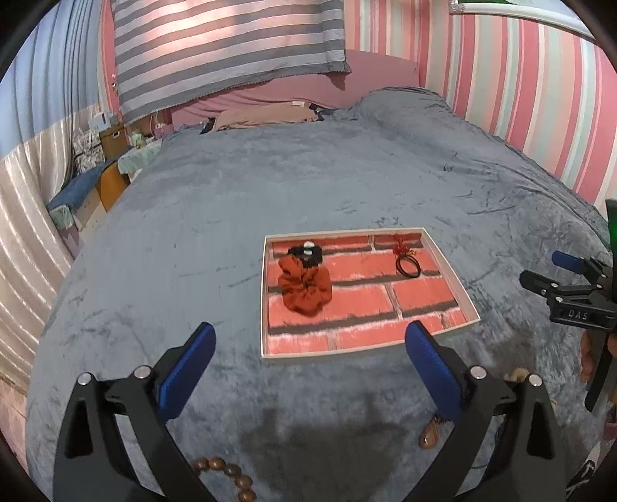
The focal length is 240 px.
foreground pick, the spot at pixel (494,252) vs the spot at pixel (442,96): the spot at pixel (494,252)
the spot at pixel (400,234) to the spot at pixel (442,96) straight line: 1659 millimeters
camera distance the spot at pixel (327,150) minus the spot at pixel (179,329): 564 millimeters
